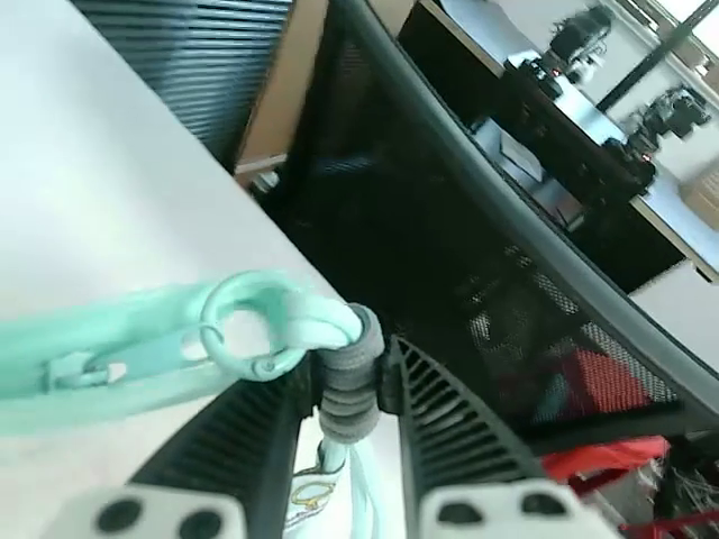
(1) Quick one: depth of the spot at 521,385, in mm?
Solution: Roughly 458 mm.
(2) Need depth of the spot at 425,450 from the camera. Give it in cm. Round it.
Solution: Close to 9 cm.
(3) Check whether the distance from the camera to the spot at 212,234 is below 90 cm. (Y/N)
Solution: Y
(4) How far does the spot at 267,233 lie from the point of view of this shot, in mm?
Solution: 440 mm from the camera.
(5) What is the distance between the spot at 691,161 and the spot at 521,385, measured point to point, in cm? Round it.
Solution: 157 cm
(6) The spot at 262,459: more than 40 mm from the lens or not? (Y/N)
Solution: Y
